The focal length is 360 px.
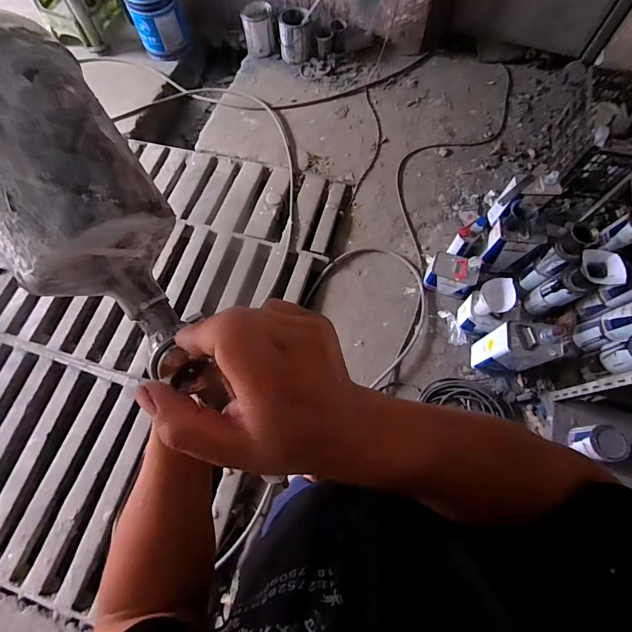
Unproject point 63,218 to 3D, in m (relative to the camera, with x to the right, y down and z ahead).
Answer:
(-0.118, -0.045, 0.164)

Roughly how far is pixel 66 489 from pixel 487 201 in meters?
2.22

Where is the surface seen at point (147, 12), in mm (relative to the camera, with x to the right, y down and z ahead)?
(-943, -1700, 1950)

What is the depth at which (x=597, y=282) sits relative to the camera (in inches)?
48.71

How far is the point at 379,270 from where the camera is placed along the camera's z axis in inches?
64.33

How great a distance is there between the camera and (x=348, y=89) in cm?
202.7

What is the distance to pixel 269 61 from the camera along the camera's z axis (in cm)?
211.1

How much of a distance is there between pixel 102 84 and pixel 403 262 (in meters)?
2.04

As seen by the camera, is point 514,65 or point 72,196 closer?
point 72,196

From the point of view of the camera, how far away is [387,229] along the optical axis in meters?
1.72

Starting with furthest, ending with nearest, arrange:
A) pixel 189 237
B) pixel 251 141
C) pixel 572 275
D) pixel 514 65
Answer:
pixel 514 65, pixel 251 141, pixel 189 237, pixel 572 275

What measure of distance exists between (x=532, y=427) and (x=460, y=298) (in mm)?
565

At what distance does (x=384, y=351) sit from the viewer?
150.9cm

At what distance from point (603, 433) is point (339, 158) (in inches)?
61.77

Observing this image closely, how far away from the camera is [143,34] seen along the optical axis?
2.04 m

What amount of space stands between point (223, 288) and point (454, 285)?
0.99 metres

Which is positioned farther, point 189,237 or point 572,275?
point 189,237

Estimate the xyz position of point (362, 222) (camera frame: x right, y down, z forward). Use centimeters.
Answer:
(22.2, -45.2, 172.3)

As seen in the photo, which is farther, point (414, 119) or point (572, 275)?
point (414, 119)

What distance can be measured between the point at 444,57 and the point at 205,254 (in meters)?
1.92

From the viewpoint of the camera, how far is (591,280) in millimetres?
1237

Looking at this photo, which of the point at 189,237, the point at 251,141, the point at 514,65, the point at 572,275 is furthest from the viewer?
the point at 514,65

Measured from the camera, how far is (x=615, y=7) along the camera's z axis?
5.956 ft
